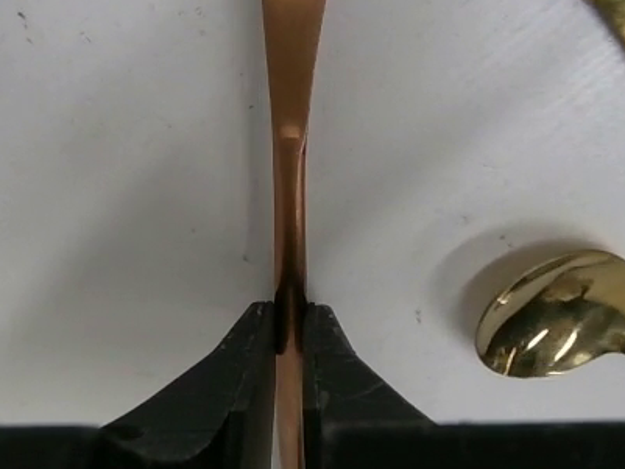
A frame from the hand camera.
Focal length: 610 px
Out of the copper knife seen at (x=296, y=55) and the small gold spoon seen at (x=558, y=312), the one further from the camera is the small gold spoon.
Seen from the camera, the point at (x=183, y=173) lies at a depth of one hundred thirty-five millimetres.
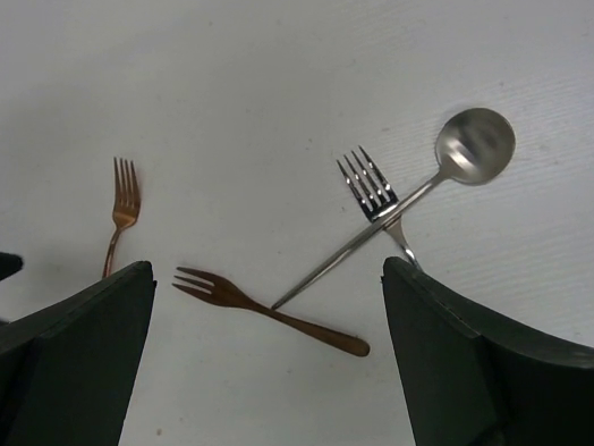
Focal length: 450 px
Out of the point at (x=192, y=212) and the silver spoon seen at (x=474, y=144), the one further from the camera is the point at (x=192, y=212).
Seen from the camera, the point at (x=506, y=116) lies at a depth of three hundred ten millimetres.
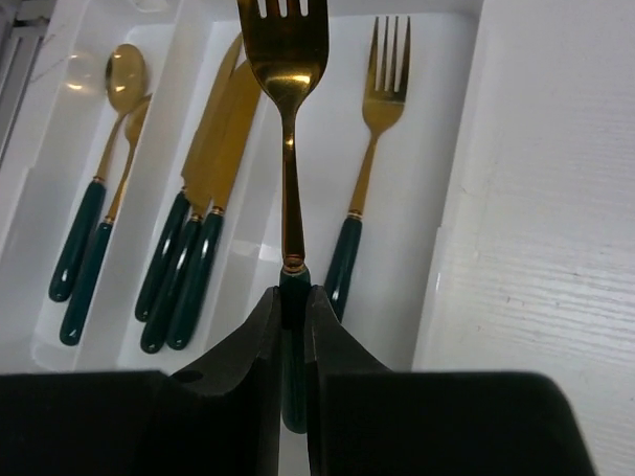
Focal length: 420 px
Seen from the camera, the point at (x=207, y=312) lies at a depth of two hundred thirty-nine millimetres.
